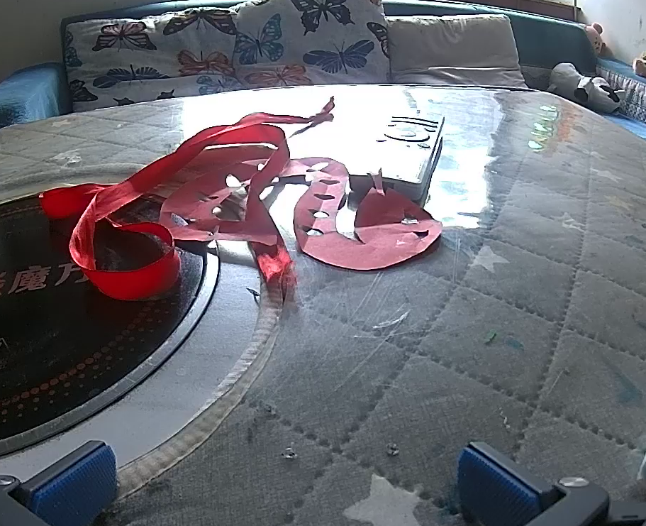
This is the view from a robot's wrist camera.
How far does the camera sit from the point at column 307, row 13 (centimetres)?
Roughly 164.3 centimetres.
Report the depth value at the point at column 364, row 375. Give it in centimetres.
I'd estimate 18.3 centimetres.
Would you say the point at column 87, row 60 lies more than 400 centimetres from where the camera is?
no
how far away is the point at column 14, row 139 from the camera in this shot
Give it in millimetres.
Approximately 436 millimetres.
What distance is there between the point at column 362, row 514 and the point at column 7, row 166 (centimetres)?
39.4 centimetres or so.
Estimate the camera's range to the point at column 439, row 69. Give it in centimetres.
About 179.4 centimetres.
